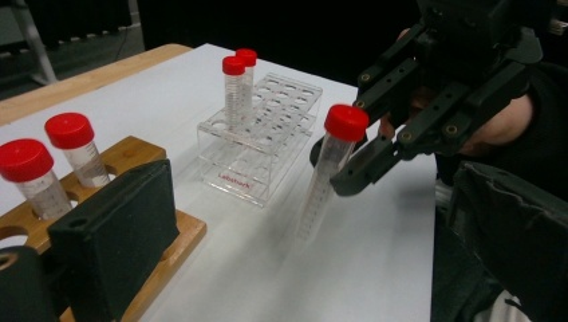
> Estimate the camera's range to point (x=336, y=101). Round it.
Close to 0.51 m.
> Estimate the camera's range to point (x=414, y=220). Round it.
Close to 0.31 m.
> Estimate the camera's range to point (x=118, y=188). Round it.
Close to 0.07 m.
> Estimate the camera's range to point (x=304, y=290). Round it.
Close to 0.24 m.
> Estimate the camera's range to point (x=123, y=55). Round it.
Close to 1.96 m.
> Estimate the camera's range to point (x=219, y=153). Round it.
Close to 0.31 m.
